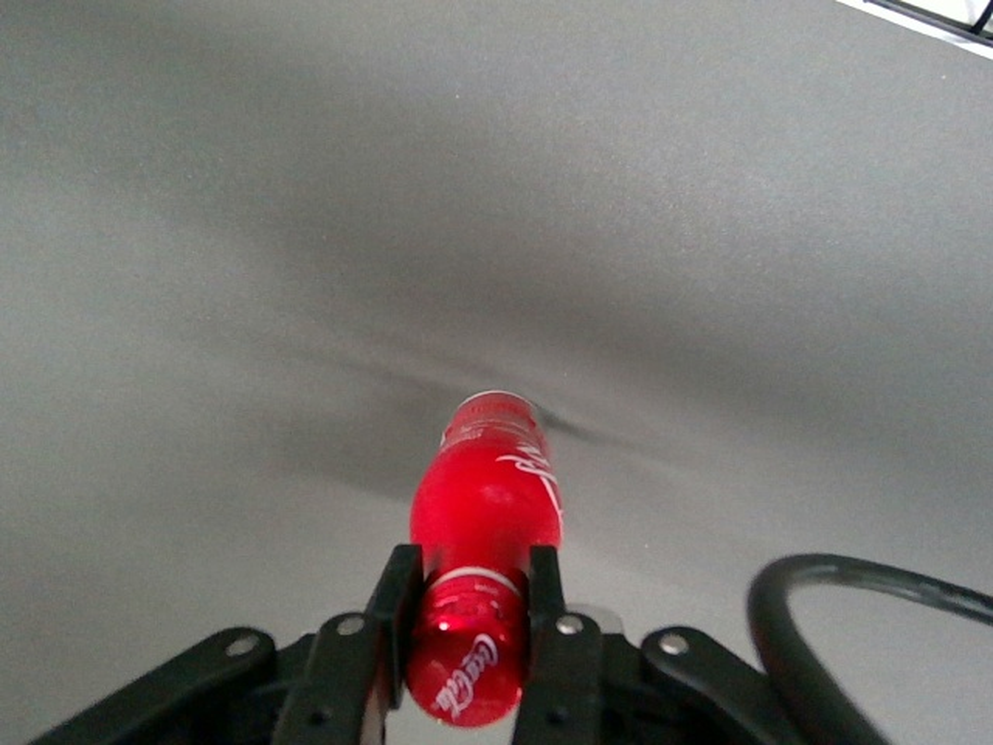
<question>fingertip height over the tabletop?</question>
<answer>The tips are 5.8 in up.</answer>
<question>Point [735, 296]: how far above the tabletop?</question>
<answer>It's 0.0 in up.</answer>
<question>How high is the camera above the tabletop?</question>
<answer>The camera is at 11.5 in.</answer>
